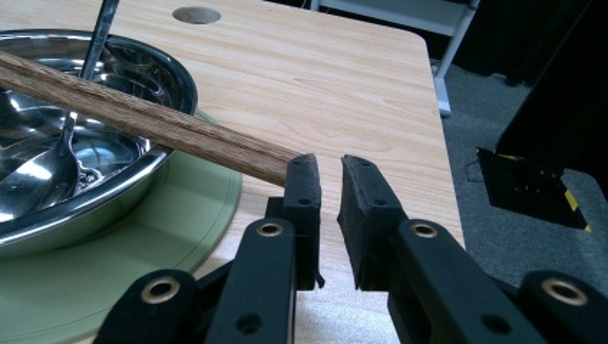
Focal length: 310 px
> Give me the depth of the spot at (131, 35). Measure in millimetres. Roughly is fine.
Depth: 280 mm.
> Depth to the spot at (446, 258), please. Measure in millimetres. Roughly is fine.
About 62 mm.
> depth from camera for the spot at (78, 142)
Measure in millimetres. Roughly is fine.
I'd estimate 160 mm.
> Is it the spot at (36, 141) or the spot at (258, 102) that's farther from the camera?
The farther one is the spot at (258, 102).
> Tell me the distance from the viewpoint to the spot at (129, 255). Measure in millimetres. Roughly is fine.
Maybe 131 mm.
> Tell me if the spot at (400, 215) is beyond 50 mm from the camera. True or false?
True
